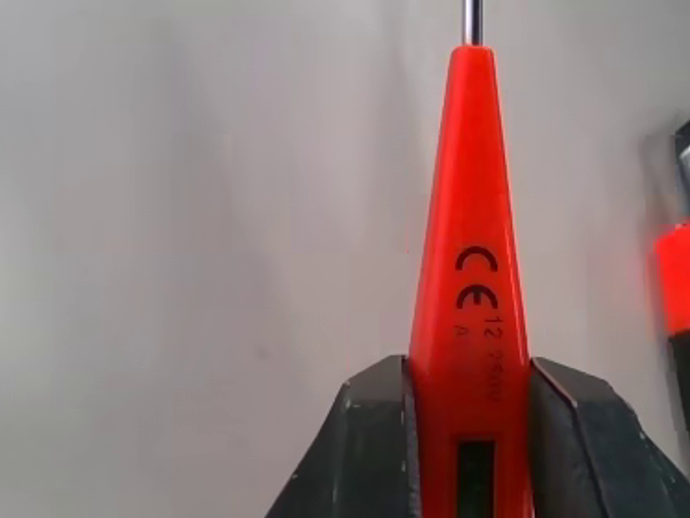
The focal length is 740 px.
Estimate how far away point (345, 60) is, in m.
0.129
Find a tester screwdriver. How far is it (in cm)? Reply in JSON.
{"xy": [468, 380], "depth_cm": 9.0}
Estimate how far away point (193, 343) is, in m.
0.117
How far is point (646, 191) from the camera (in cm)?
13.8
